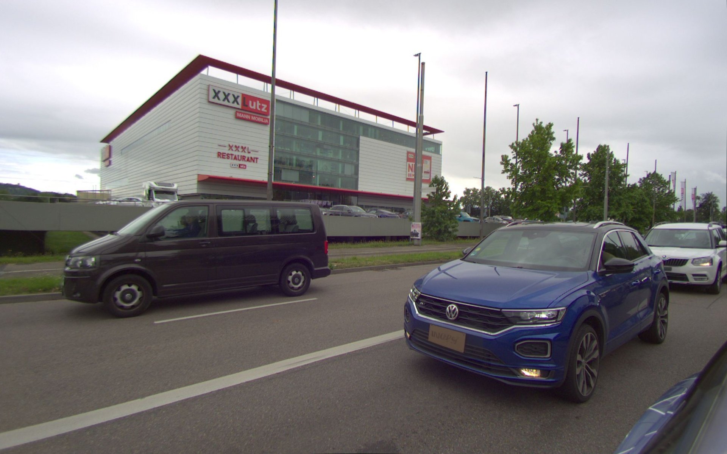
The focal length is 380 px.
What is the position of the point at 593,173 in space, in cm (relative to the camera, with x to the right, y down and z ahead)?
(2787, -562, 4470)

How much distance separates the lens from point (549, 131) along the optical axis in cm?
3332

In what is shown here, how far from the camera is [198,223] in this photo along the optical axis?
7.11 metres

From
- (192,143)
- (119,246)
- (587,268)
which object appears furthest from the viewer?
(192,143)

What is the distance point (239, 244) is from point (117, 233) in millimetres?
2043

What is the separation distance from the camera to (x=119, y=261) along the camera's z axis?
5.98 meters

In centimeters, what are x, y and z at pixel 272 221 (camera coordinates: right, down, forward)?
(-173, -2, 754)

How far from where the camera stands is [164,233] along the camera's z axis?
6134 millimetres

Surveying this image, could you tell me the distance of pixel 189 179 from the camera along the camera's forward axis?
7155cm

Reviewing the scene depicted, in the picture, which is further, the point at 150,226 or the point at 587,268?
the point at 150,226

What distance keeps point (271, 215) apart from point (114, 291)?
295 cm

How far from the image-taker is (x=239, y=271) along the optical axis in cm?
710

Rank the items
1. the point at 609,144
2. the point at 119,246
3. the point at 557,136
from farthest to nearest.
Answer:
the point at 609,144 > the point at 557,136 > the point at 119,246

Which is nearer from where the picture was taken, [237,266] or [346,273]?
[237,266]

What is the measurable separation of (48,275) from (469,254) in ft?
27.5

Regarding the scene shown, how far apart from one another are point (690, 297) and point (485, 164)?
1874 cm

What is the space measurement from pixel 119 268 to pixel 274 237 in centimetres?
265

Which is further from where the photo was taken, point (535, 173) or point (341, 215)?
point (535, 173)

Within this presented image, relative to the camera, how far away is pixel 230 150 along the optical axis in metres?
73.1

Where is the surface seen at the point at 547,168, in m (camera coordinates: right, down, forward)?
(16.19, -4.44, 32.28)

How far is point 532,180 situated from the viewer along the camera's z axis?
33114 millimetres

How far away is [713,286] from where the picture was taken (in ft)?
27.8

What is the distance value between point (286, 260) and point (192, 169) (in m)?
70.4
